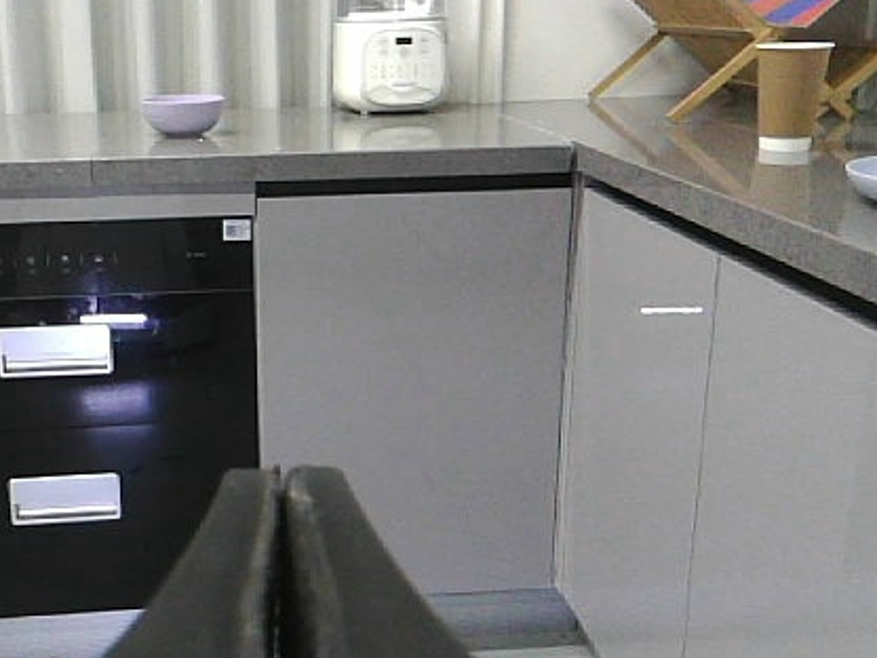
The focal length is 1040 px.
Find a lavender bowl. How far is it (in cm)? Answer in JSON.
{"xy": [180, 112], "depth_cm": 157.8}
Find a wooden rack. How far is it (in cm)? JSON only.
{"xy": [722, 13], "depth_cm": 161.9}
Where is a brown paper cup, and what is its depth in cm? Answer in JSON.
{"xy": [793, 95], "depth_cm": 131.8}
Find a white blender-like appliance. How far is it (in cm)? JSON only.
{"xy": [388, 13], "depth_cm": 184.5}
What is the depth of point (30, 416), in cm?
153.2
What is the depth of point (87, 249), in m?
1.47
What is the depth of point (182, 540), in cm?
160.8
